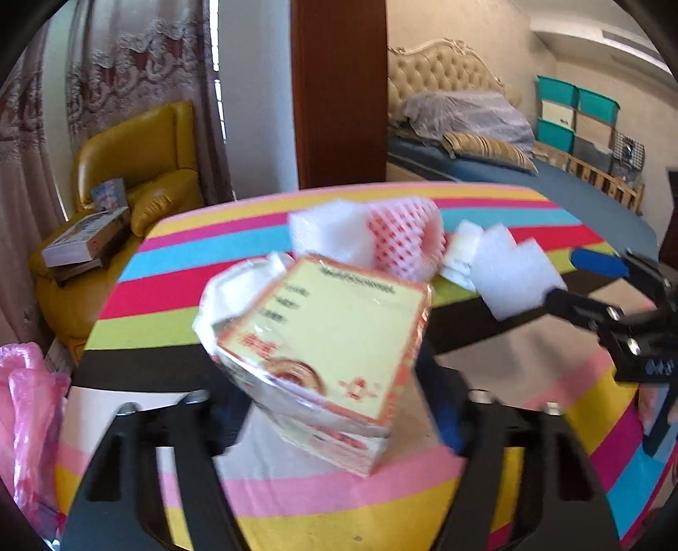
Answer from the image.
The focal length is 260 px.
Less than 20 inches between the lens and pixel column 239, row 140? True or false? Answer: False.
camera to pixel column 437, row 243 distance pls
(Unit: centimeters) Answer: ~20.9 centimeters.
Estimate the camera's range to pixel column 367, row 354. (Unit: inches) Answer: ~2.9 inches.
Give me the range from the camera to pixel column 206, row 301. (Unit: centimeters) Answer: ~13.5 centimeters.
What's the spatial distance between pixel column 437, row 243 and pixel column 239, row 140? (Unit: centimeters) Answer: ~142.3 centimeters.
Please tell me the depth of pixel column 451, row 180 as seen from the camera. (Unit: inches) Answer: ~48.2 inches.
